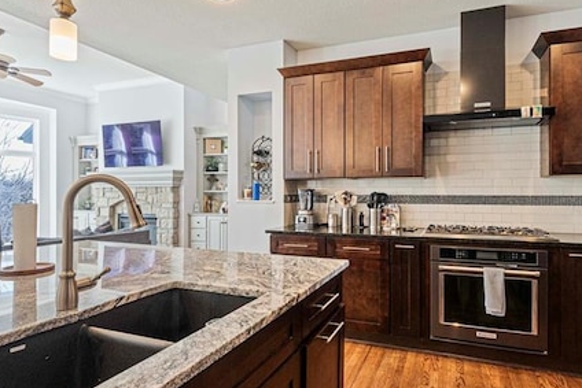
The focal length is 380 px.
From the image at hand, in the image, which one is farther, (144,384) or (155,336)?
(155,336)

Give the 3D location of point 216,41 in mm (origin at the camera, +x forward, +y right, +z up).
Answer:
(3897, -741, 1542)

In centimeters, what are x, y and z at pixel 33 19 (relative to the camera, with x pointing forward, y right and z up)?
(351, -224, 153)

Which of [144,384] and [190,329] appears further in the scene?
[190,329]

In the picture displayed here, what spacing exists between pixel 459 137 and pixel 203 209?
5.09 meters

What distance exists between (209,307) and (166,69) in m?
4.14

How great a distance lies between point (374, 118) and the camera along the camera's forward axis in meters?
3.38

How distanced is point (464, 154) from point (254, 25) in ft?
7.37

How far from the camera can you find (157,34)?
3.76 meters

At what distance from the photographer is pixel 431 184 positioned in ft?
11.5

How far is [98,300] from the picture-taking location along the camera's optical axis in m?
1.28

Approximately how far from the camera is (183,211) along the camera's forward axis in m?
7.15

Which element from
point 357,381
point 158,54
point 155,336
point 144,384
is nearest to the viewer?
point 144,384

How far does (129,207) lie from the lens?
4.05 ft

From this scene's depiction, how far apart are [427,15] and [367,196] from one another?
1.72 meters

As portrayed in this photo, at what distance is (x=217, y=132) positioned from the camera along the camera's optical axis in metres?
7.24

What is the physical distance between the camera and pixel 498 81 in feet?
9.76

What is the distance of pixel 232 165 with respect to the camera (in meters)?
4.08

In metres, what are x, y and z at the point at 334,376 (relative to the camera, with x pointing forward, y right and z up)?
(1.77, 0.21, -0.84)

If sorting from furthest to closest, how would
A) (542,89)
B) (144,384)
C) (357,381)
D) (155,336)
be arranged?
(542,89) > (357,381) > (155,336) > (144,384)

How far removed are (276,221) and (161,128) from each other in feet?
13.9

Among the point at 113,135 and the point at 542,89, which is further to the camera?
the point at 113,135

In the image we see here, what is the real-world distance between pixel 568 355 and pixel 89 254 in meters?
3.13
